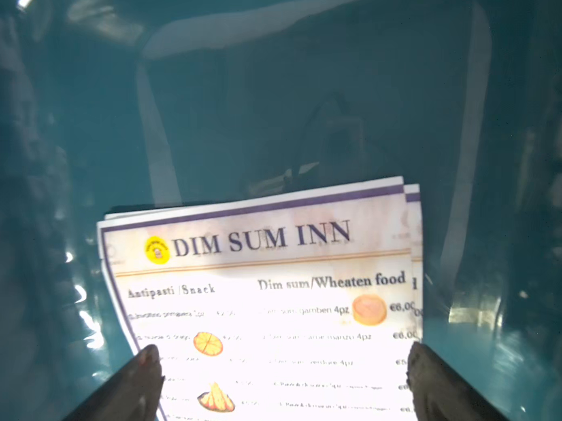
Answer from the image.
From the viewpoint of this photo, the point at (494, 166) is 3.7 inches away.
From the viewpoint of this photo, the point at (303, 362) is 5.1 inches away.
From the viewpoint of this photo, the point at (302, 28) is 3.7 inches away.
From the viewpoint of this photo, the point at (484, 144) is 3.6 inches away.
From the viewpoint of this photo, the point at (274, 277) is 4.7 inches away.
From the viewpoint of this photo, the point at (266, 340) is 5.1 inches away.
